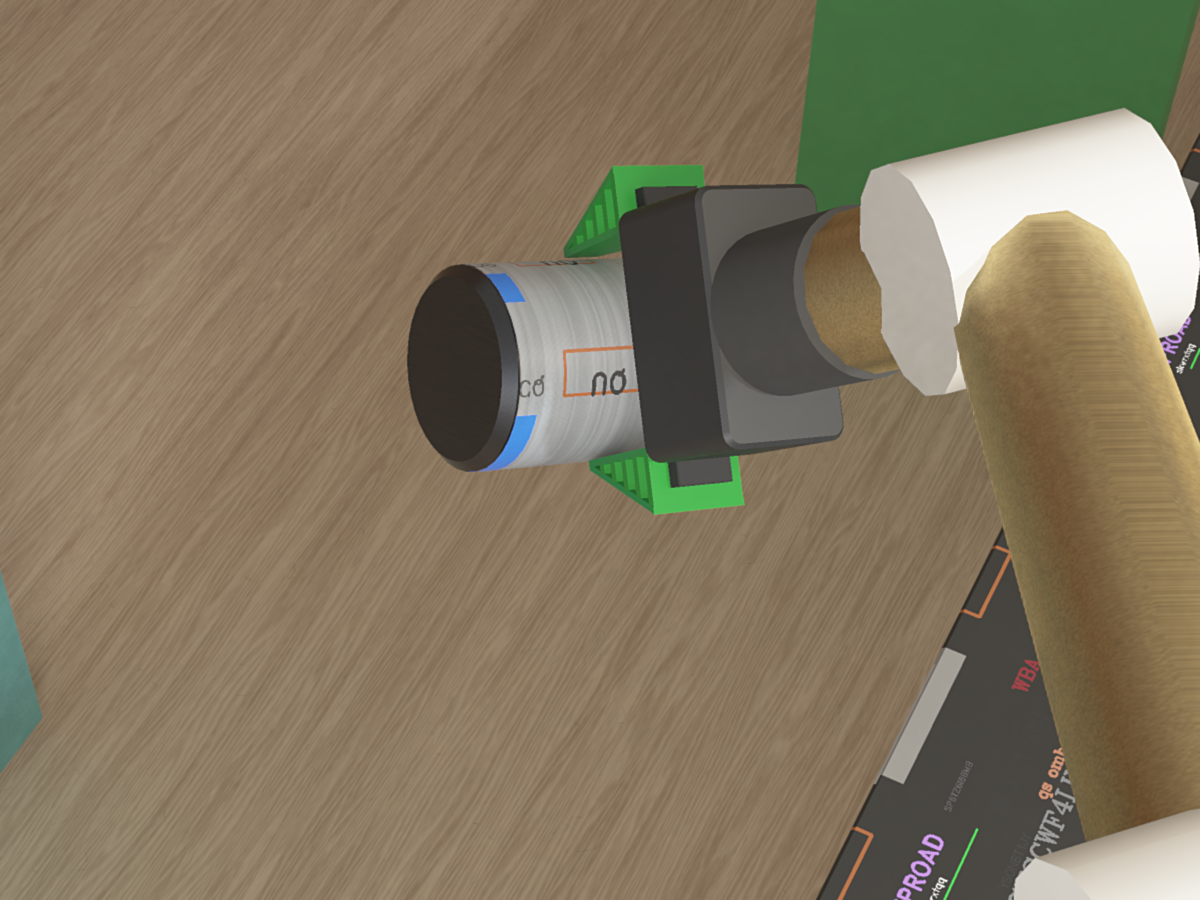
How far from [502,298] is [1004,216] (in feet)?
0.75

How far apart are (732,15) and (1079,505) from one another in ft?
7.53

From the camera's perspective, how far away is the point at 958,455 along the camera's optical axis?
242.9 cm

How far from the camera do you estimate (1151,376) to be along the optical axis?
2.038ft

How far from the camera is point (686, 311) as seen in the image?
811mm

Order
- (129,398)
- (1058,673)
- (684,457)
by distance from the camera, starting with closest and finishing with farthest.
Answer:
(1058,673)
(684,457)
(129,398)

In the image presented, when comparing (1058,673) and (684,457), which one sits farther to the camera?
(684,457)

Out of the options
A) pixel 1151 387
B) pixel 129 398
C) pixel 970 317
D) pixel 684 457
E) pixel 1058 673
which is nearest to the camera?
pixel 1058 673

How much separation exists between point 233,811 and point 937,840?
117.0 cm

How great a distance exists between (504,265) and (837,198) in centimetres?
172.6

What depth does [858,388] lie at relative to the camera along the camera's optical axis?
247.9 cm

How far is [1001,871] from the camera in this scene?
1094mm

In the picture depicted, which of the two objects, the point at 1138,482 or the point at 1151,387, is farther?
the point at 1151,387

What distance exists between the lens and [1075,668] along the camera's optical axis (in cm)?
54.4

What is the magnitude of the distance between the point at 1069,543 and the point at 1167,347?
74.2 cm

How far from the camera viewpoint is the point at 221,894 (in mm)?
2115

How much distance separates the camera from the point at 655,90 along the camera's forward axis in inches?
107.78

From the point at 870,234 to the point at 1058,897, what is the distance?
0.949 feet

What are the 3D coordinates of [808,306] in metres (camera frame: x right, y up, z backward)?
(0.064, 0.044, -0.757)

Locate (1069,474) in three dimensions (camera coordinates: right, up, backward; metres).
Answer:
(0.111, -0.006, -0.588)

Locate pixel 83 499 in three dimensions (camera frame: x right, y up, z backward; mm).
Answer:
(-494, -47, -2371)

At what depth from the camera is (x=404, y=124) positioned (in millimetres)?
2696
